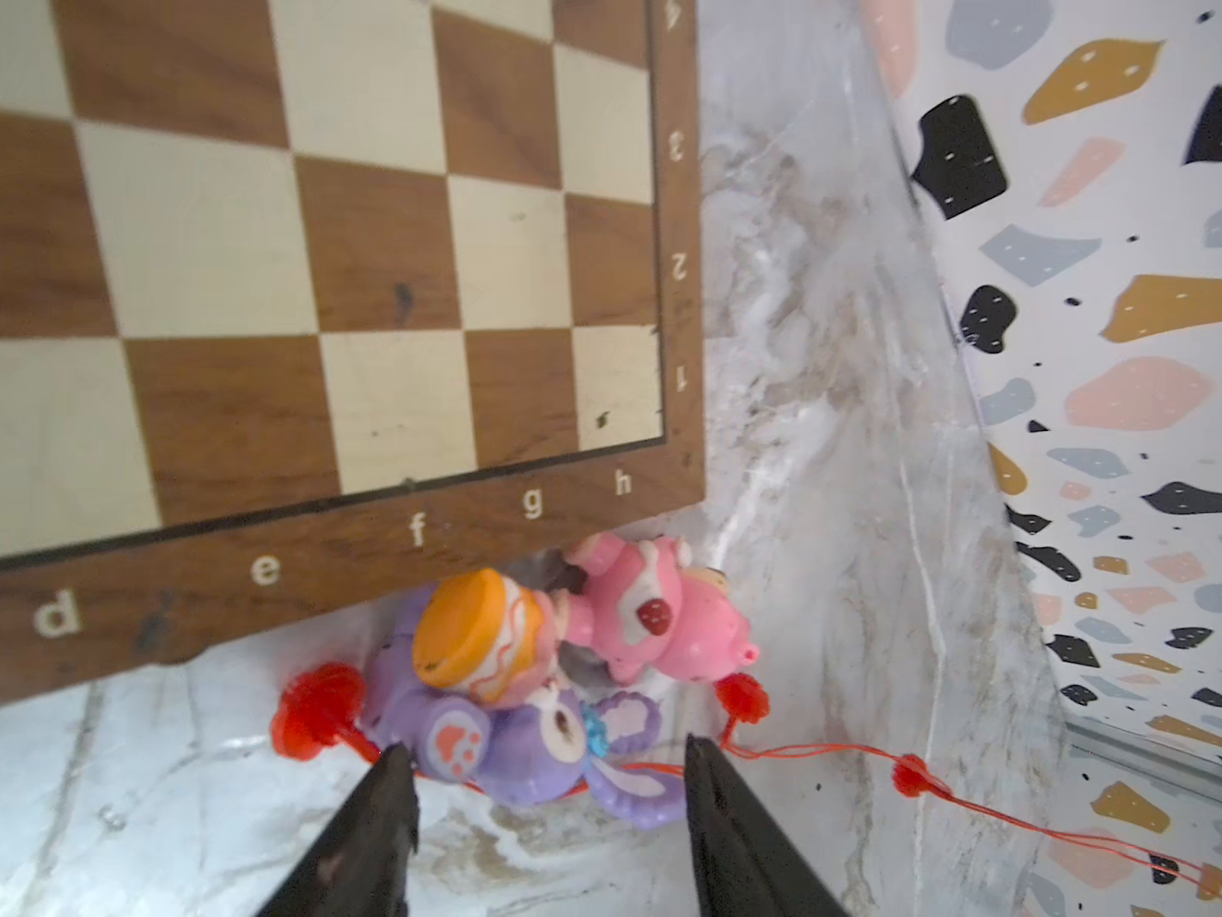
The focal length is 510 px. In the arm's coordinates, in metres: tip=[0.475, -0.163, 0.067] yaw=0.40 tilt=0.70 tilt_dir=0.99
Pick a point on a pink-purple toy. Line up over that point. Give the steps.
Pink-purple toy: at (513, 740)
Spot straight below the gripper: (511, 724)
Gap right in the picture ≈ 0.000 m
Gap up in the picture ≈ -0.003 m
Picture right, in the arm's axes = (cos(yaw), sin(yaw)) = (cos(0.40), sin(0.40)) = (0.921, 0.389)
Picture up, in the arm's axes = (-sin(yaw), cos(yaw)) = (-0.389, 0.921)
Move = gap right × picture right + gap up × picture up = 0.000 × (0.921, 0.389) + (-0.003) × (-0.389, 0.921) = (0.001, -0.003) m
New position = tip + move = (0.475, -0.163) + (0.001, -0.003) = (0.476, -0.166) m
Length of the move = √(0.001² + (-0.003)²) = 0.003 m
Already lined up (within 0.02 m)? 0.003 < 0.02, so yes
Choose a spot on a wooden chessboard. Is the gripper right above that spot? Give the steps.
Wooden chessboard: at (227, 279)
Spot straight below the gripper: (511, 724)
Gap right in the picture ≈ -0.046 m
Gap up in the picture ≈ 0.080 m
Picture right, in the arm's axes = (cos(yaw), sin(yaw)) = (cos(0.40), sin(0.40)) = (0.921, 0.389)
Picture up, in the arm's axes = (-sin(yaw), cos(yaw)) = (-0.389, 0.921)
Move = gap right × picture right + gap up × picture up = -0.046 × (0.921, 0.389) + 0.080 × (-0.389, 0.921) = (-0.073, 0.056) m
New position = tip + move = (0.475, -0.163) + (-0.073, 0.056) = (0.402, -0.107) m
Length of the move = √((-0.073)² + 0.056²) = 0.092 m
Lined up (within 0.02 m)? 0.092 ≥ 0.02, so no
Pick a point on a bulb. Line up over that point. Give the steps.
Bulb: at (315, 711)
Spot straight below the gripper: (511, 724)
Gap right in the picture ≈ -0.034 m
Gap up in the picture ≈ 0.002 m
Picture right, in the arm's axes = (cos(yaw), sin(yaw)) = (cos(0.40), sin(0.40)) = (0.921, 0.389)
Picture up, in the arm's axes = (-sin(yaw), cos(yaw)) = (-0.389, 0.921)
Move = gap right × picture right + gap up × picture up = -0.034 × (0.921, 0.389) + 0.002 × (-0.389, 0.921) = (-0.032, -0.011) m
New position = tip + move = (0.475, -0.163) + (-0.032, -0.011) = (0.443, -0.174) m
Length of the move = √((-0.032)² + (-0.011)²) = 0.034 m
Already lined up (within 0.02 m)? 0.034 ≥ 0.02, so no
